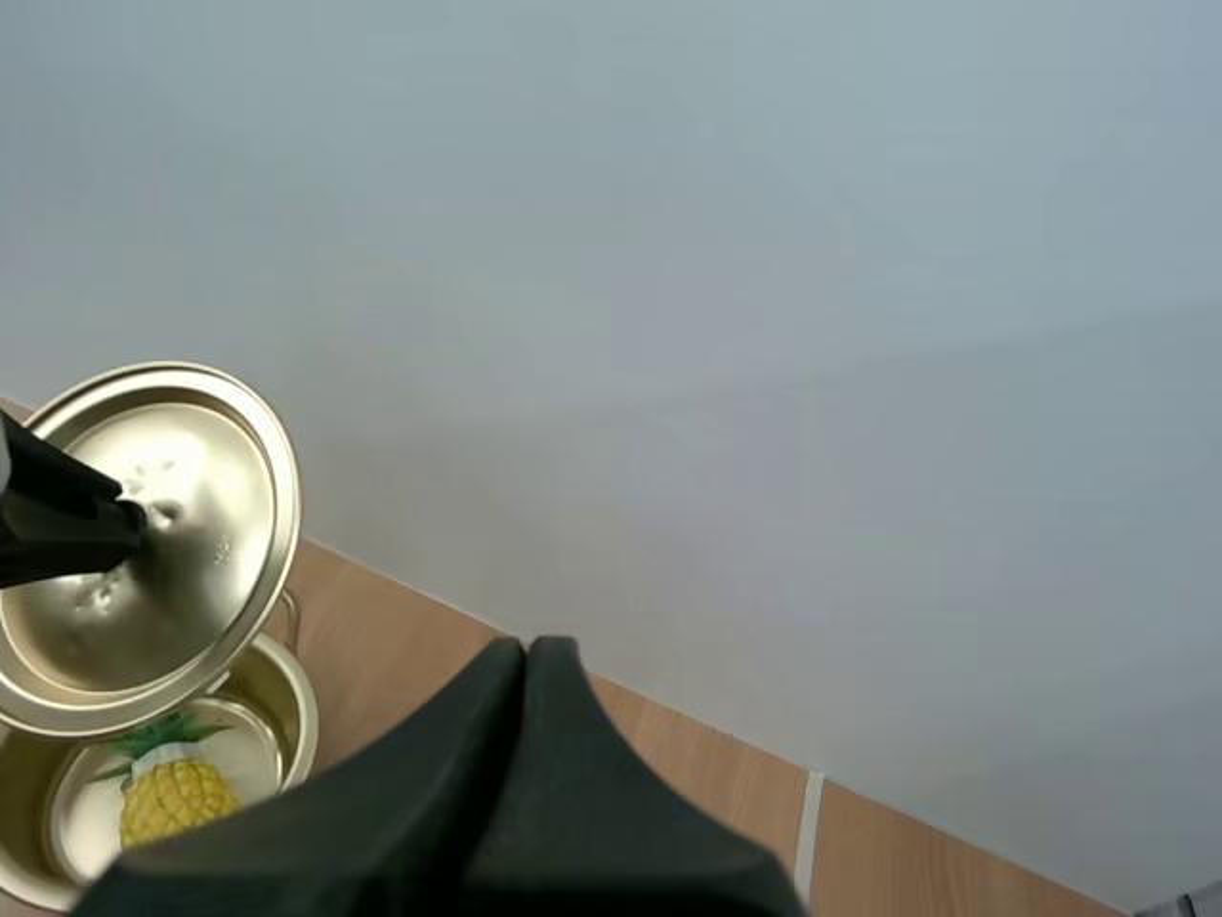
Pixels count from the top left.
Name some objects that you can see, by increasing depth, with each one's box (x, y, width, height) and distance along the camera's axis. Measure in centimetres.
yellow toy pineapple: [95, 713, 146, 137]; 38.4 cm
metal pot: [0, 634, 319, 277]; 39.0 cm

